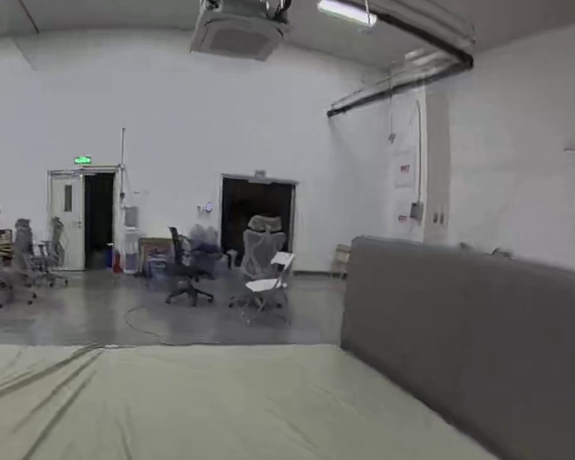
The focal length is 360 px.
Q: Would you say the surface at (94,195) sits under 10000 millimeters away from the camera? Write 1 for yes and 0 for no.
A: 1
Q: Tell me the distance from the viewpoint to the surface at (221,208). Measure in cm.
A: 713.1 centimeters
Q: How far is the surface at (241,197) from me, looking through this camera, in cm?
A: 732.5 centimeters
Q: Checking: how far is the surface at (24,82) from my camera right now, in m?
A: 5.534 meters
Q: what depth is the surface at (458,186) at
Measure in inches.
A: 289.0 inches
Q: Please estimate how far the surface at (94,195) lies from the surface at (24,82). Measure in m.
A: 2.900 meters
